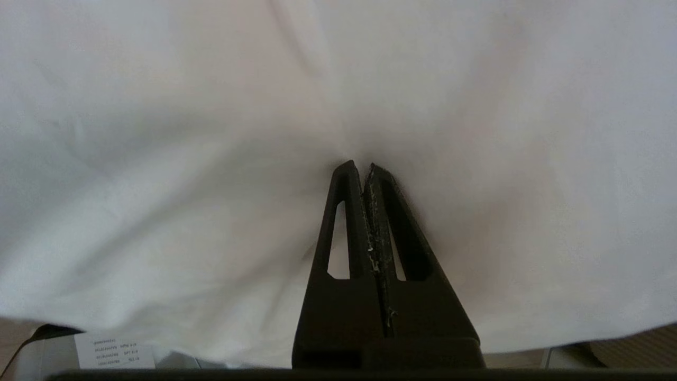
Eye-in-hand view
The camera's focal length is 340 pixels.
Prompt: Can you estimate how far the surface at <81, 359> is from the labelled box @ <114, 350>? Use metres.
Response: roughly 0.051 meters

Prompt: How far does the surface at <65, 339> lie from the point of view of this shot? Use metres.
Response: Maybe 0.488 meters.

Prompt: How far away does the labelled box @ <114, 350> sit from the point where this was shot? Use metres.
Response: It's about 0.484 meters away.

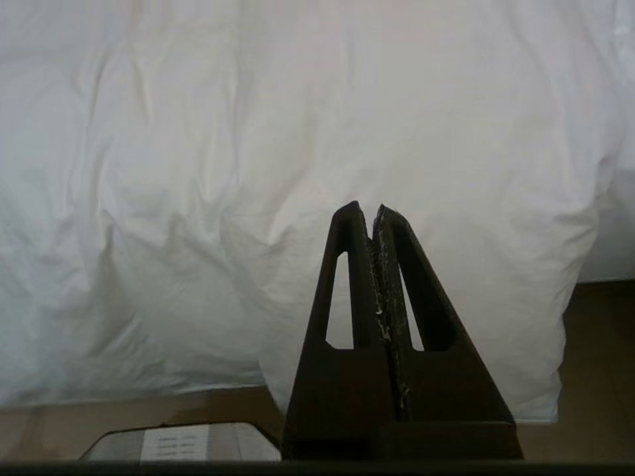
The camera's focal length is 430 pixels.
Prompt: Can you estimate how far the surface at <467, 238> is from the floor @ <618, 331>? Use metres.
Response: roughly 0.668 meters

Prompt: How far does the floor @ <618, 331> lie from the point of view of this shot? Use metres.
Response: Maybe 0.834 meters.

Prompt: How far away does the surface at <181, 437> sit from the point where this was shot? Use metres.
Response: It's about 0.665 meters away.

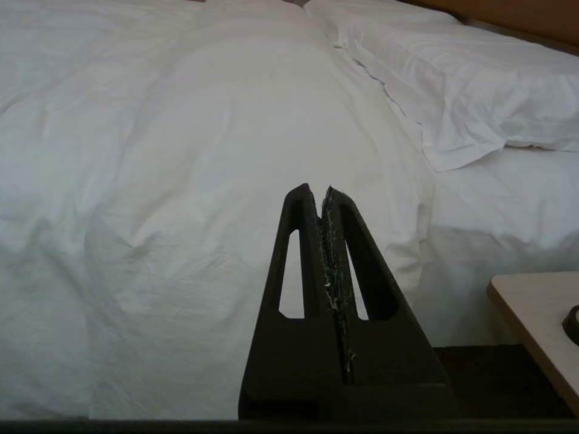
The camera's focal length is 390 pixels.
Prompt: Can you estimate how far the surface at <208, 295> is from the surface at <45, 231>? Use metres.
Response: roughly 0.203 meters

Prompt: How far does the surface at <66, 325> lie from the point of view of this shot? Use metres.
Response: Maybe 0.460 meters.

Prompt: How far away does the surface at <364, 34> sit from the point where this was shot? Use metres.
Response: It's about 1.076 meters away.

